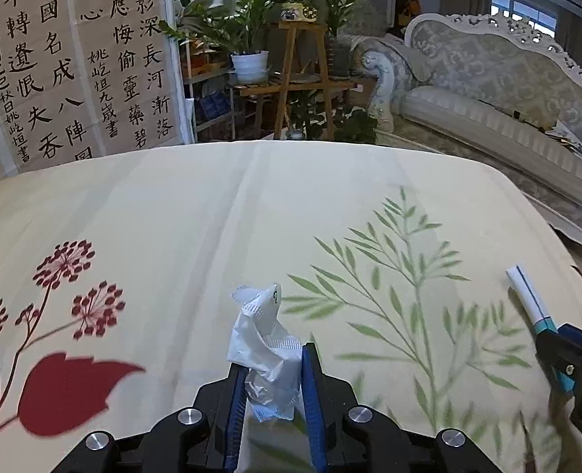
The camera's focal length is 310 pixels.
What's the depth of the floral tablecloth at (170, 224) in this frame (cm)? Around 22 cm.
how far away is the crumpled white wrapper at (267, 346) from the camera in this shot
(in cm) Somewhere near 10 cm.
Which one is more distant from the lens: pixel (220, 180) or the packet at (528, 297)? pixel (220, 180)
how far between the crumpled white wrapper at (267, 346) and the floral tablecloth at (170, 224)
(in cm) They're about 15 cm apart.
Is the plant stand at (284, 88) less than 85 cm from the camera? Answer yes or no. No.
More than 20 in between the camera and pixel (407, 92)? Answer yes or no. Yes.
